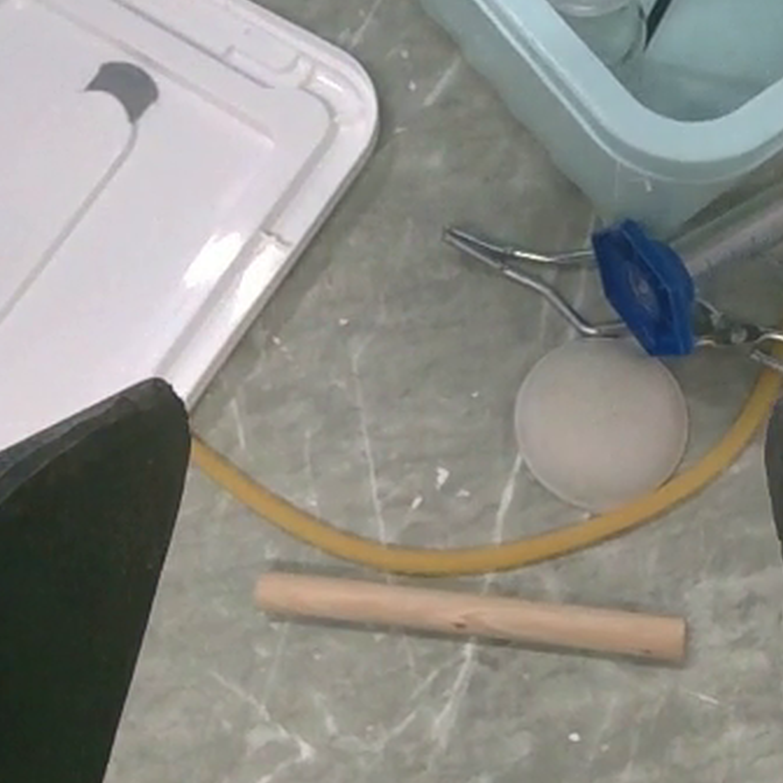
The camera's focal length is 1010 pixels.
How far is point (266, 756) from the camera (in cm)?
34.8
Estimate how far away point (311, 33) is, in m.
0.42
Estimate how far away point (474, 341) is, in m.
0.39
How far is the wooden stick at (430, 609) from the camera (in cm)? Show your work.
True span ~ 15.0 cm
Opposite edges: (257, 588), (685, 642)
Span in the image = sqrt((685 - 257)**2 + (642 - 588)**2) = 431 px
Distance from the camera = focal length * true span / span in the image = 1010 * 15.0 / 431 = 35.2 cm
